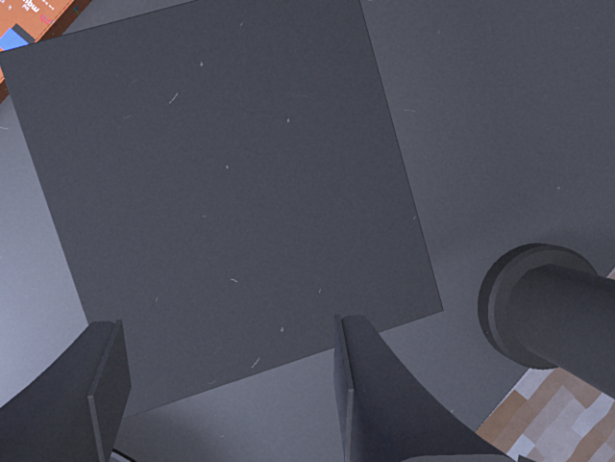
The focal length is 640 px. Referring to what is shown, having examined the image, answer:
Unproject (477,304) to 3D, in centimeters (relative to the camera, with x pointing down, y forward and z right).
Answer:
(5.4, 47.1, 12.4)

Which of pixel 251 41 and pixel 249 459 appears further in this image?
pixel 249 459

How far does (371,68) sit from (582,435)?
118.3cm

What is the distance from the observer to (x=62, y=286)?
419 millimetres

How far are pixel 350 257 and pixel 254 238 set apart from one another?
0.176 feet

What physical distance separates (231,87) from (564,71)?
26.7cm

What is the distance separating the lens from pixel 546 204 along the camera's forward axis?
475mm

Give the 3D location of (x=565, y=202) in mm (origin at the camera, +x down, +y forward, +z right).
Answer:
(-21, 477, 190)

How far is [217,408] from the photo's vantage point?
1.454 ft

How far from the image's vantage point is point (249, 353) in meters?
0.345

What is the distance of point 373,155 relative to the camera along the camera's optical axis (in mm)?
348

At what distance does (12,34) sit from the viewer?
375mm

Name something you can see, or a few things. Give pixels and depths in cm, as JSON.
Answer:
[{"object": "box", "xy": [223, 185], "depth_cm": 33.5}]

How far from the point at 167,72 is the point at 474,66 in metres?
0.233

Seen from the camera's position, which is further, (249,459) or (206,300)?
(249,459)

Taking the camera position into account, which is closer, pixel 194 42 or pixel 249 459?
pixel 194 42

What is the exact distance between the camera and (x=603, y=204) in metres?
0.483

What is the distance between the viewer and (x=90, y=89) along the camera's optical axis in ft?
1.049
